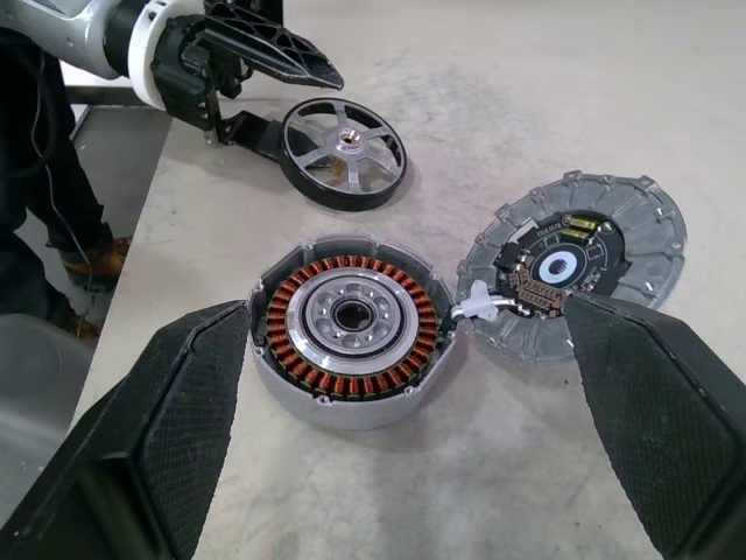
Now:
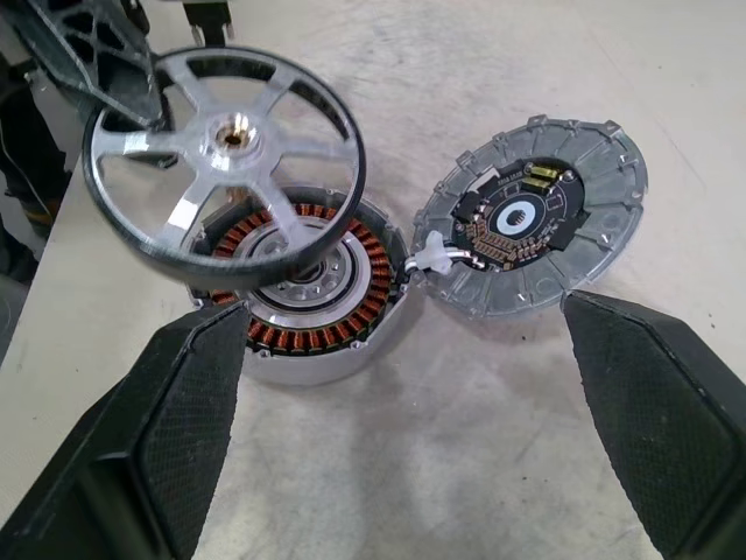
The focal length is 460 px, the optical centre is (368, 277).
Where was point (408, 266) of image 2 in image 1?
[454, 314]
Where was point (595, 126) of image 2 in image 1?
[629, 181]
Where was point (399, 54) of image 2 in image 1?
[428, 112]
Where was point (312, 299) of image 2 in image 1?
[365, 346]
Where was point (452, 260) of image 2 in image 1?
[498, 308]
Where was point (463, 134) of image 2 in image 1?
[494, 186]
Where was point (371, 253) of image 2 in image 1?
[417, 302]
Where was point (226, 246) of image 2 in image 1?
[282, 296]
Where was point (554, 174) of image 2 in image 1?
[592, 225]
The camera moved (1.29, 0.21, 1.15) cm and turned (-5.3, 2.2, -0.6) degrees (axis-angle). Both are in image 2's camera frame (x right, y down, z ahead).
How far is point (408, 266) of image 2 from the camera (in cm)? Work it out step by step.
Same point in image 1: (454, 314)
Lens distortion: small
Corrected for the turn = (454, 314) rotated by (5.3, -2.2, 0.6) degrees = (435, 272)
Shift in x = 435 - 408 = 27 px
Pixels from centre = 435 - 368 = 67 px
Depth = (focal length * move right - pixels from centre * move ahead) / shift = (460 * 1.29 - 67 * 1.15) / 27 = (593.4 - 77.05) / 27 = 516.35 / 27 = 19.1 cm
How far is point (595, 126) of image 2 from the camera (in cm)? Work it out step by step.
Same point in image 1: (629, 181)
Lens distortion: small
Corrected for the turn = (629, 181) rotated by (5.3, -2.2, 0.6) degrees = (613, 141)
Shift in x = 613 - 595 = 18 px
Pixels from centre = 613 - 368 = 245 px
Depth = (focal length * move right - pixels from centre * move ahead) / shift = (460 * 1.29 - 245 * 1.15) / 18 = (593.4 - 281.75) / 18 = 311.65 / 18 = 17.3 cm
